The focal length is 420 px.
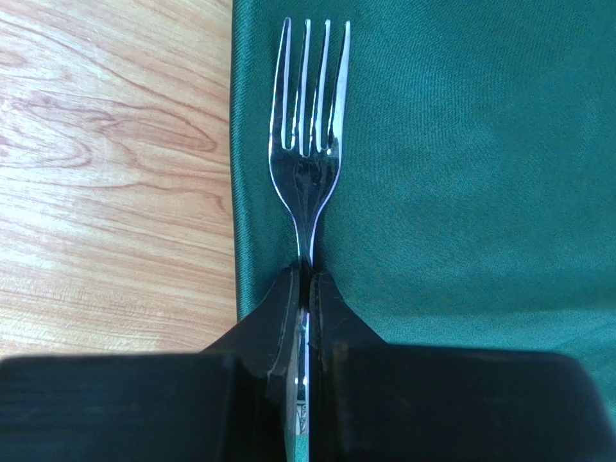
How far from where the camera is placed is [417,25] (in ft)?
0.406

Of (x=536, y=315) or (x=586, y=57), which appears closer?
(x=586, y=57)

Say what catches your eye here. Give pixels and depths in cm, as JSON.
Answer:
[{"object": "silver fork", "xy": [314, 145], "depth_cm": 13.3}, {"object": "napkin", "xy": [524, 173], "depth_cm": 15.1}]

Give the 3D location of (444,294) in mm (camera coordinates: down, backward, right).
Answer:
(25, -166, 55)

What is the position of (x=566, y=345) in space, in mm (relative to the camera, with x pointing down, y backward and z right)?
(52, -189, 118)

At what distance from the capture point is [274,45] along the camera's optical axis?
0.120 metres

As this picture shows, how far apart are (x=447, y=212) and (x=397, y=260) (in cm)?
2.5

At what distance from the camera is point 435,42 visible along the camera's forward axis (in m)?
0.126

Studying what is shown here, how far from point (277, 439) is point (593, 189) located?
156 mm

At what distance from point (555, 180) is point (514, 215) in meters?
0.019

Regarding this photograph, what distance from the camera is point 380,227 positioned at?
0.489 ft

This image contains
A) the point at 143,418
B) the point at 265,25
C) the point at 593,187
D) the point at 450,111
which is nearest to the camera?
the point at 143,418

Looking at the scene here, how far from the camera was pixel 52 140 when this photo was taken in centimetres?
12.0

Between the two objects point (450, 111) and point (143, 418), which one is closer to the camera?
point (143, 418)

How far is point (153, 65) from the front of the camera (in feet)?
0.380

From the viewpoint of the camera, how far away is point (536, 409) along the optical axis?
0.031 m

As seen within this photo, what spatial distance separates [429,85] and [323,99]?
35mm

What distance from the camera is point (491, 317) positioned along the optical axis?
17.6 cm
